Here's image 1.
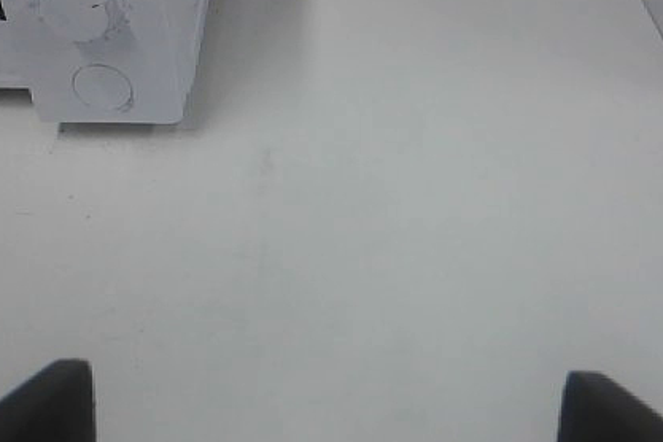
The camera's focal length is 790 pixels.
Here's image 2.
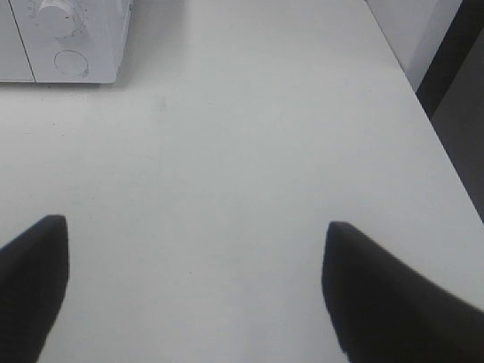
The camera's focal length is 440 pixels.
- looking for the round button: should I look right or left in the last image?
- left
